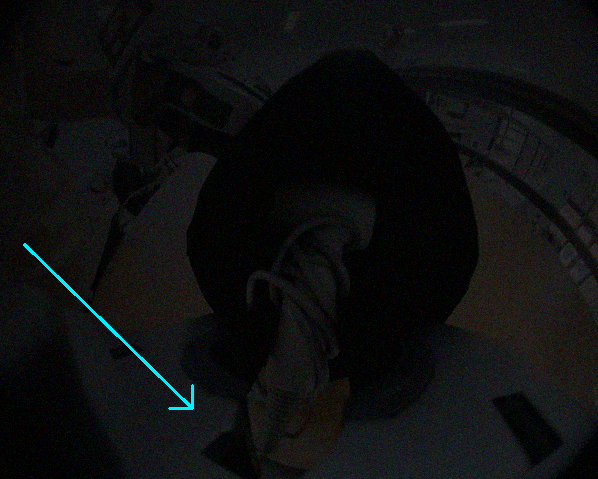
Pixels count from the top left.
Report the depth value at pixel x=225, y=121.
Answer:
Approx. 9 centimetres.
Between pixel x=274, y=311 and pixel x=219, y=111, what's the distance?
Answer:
Approx. 14 centimetres.
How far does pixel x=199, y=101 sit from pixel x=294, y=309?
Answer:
Approx. 15 centimetres.
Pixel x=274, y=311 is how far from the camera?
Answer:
Approx. 10 centimetres.
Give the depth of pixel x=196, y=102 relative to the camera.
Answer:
Approx. 8 centimetres.
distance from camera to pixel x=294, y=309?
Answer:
Approx. 9 centimetres.
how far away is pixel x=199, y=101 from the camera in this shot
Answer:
Approx. 8 centimetres.
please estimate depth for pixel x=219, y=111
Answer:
Approx. 8 centimetres.
